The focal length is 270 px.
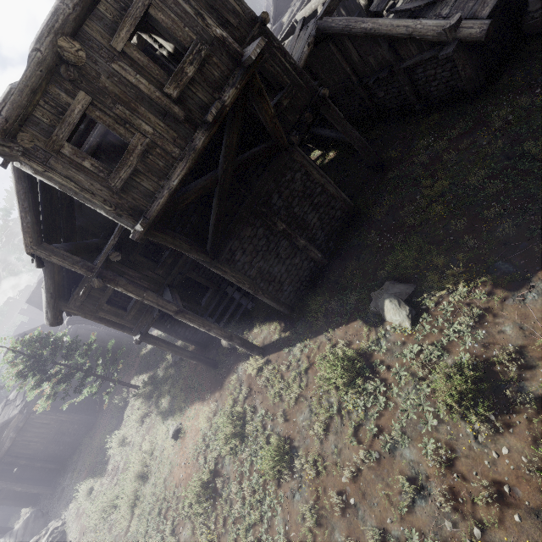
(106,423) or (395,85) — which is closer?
(395,85)

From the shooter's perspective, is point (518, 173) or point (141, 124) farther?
point (518, 173)

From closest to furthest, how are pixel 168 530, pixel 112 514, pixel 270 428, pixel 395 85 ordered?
1. pixel 270 428
2. pixel 168 530
3. pixel 395 85
4. pixel 112 514

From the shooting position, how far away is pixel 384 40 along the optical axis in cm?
1066

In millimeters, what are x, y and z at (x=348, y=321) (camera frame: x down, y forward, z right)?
(1714, 9219, 2636)

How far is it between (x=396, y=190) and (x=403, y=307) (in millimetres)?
5262

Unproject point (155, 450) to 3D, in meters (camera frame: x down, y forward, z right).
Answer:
(9.57, 14.48, -6.18)

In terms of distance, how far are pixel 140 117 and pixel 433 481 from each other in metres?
9.80

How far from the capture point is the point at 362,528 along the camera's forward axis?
5953 mm

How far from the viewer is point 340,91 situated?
13984 millimetres

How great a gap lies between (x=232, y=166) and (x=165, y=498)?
14.1m

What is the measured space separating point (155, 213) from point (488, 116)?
11401 mm

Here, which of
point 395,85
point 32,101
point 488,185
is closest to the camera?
point 32,101

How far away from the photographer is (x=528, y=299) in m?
5.93

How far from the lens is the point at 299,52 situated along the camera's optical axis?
40.0ft

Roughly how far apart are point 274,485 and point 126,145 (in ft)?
51.5

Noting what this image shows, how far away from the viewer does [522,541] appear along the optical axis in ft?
14.3

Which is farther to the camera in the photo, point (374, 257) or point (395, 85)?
point (395, 85)

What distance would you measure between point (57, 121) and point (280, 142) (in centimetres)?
599

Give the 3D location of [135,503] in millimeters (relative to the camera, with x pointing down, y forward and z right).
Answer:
(11172, 13023, -6491)

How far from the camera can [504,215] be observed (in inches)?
283

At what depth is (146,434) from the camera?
16.0 metres

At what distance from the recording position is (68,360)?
693 inches
